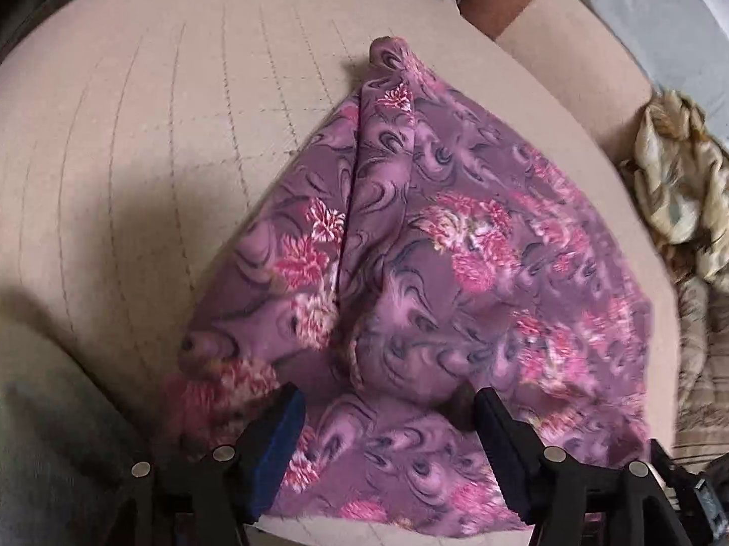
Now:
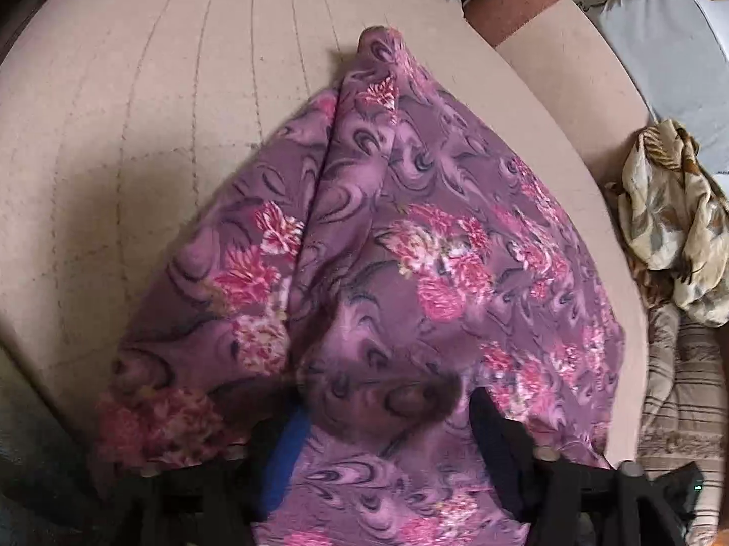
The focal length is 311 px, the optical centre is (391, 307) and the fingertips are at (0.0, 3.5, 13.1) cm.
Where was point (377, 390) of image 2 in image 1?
[430, 351]
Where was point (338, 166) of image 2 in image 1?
[370, 164]
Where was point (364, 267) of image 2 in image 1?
[404, 246]
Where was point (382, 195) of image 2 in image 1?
[411, 187]
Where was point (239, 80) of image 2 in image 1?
[268, 97]
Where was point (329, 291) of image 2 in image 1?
[374, 268]
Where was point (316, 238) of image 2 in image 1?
[358, 227]
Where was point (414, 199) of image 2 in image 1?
[439, 188]
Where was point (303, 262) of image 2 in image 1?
[349, 248]
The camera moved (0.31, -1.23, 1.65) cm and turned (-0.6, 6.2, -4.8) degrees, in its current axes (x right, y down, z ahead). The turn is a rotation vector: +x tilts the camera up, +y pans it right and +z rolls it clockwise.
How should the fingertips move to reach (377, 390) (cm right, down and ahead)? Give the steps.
Match in image 1: (430, 351)
Lens distortion: small
Without the rotation = (430, 351) rotated by (0.6, -6.2, 4.8) degrees = (393, 349)
Parallax in y = 349 - 390 = -41 px
Pixels from centre = 349 - 307 = 42 px
Depth = (focal length · move down - pixels from centre · move ahead) / parallax = (311 · (-1.23) - 42 · 1.65) / (-41) = (-382.53 - 69.3) / (-41) = -451.83 / (-41) = 11.0 cm
Right of the camera = (x - centre x) · depth / focal length = (377 - 391) · 11.0 / 311 = -0.5 cm
Down from the camera = (y - centre y) · depth / focal length = (390 - 307) · 11.0 / 311 = 2.9 cm
From the fingertips = (right, down, depth) - fingertips = (-0.5, 2.9, 11.0) - (0.0, 3.5, 13.1) = (-0.5, -0.6, -2.1) cm
Between the fingers? yes
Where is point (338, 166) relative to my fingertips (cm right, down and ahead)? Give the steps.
Match in image 1: (370, 164)
Lens distortion: too large to triangulate
Estimated depth ≈ 12.2 cm
Right of the camera ≈ -2.3 cm
Down from the camera ≈ -6.1 cm
From the fingertips = (right, down, depth) - fingertips = (-2.3, -6.1, 12.2) - (0.0, 3.5, 13.1) = (-2.3, -9.6, -0.9) cm
Between the fingers? no
